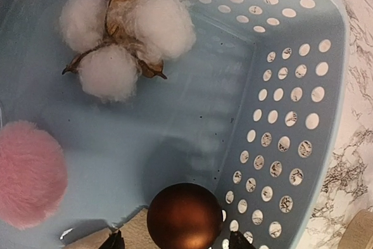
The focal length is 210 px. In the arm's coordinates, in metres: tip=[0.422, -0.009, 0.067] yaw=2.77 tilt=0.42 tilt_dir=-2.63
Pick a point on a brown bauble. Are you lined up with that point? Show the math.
Brown bauble: at (185, 220)
Where the gripper would land: (168, 227)
Gap right in the picture ~ 0.008 m
Gap up in the picture ~ 0.004 m
Picture right, in the arm's axes = (cos(yaw), sin(yaw)) = (cos(2.77), sin(2.77)) = (-0.932, 0.363)
Picture up, in the arm's axes = (-sin(yaw), cos(yaw)) = (-0.363, -0.932)
Move = gap right * picture right + gap up * picture up = 0.008 * (-0.932, 0.363) + 0.004 * (-0.363, -0.932) = (-0.009, -0.001) m
New position = tip + move = (0.422, -0.009) + (-0.009, -0.001) = (0.413, -0.010) m
Distance to move = sqrt((-0.009)**2 + (-0.001)**2) = 0.009 m
Lined up (within 0.02 m)? 0.009 < 0.02, so yes
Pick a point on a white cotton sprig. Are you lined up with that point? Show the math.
White cotton sprig: at (126, 30)
Where the gripper would land: (168, 227)
Gap right in the picture ~ -0.018 m
Gap up in the picture ~ 0.109 m
Picture right, in the arm's axes = (cos(yaw), sin(yaw)) = (cos(2.77), sin(2.77)) = (-0.932, 0.363)
Picture up, in the arm's axes = (-sin(yaw), cos(yaw)) = (-0.363, -0.932)
Move = gap right * picture right + gap up * picture up = -0.018 * (-0.932, 0.363) + 0.109 * (-0.363, -0.932) = (-0.023, -0.108) m
New position = tip + move = (0.422, -0.009) + (-0.023, -0.108) = (0.399, -0.117) m
Distance to move = sqrt((-0.023)**2 + (-0.108)**2) = 0.110 m
Lined up (within 0.02 m)? 0.110 >= 0.02, so no
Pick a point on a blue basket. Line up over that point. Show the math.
Blue basket: at (284, 90)
Where the gripper would land: (168, 227)
Gap right in the picture ~ 0.076 m
Gap up in the picture ~ 0.075 m
Picture right, in the arm's axes = (cos(yaw), sin(yaw)) = (cos(2.77), sin(2.77)) = (-0.932, 0.363)
Picture up, in the arm's axes = (-sin(yaw), cos(yaw)) = (-0.363, -0.932)
Move = gap right * picture right + gap up * picture up = 0.076 * (-0.932, 0.363) + 0.075 * (-0.363, -0.932) = (-0.098, -0.042) m
New position = tip + move = (0.422, -0.009) + (-0.098, -0.042) = (0.324, -0.051) m
Distance to move = sqrt((-0.098)**2 + (-0.042)**2) = 0.107 m
Lined up before moving (within 0.02 m)? 0.107 >= 0.02, so no
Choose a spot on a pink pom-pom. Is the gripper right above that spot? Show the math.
Pink pom-pom: at (21, 173)
Where the gripper would land: (168, 227)
Gap right in the picture ~ -0.074 m
Gap up in the picture ~ 0.036 m
Picture right, in the arm's axes = (cos(yaw), sin(yaw)) = (cos(2.77), sin(2.77)) = (-0.932, 0.363)
Picture up, in the arm's axes = (-sin(yaw), cos(yaw)) = (-0.363, -0.932)
Move = gap right * picture right + gap up * picture up = -0.074 * (-0.932, 0.363) + 0.036 * (-0.363, -0.932) = (0.056, -0.060) m
New position = tip + move = (0.422, -0.009) + (0.056, -0.060) = (0.478, -0.069) m
Distance to move = sqrt(0.056**2 + (-0.060)**2) = 0.082 m
Lined up (within 0.02 m)? 0.082 >= 0.02, so no
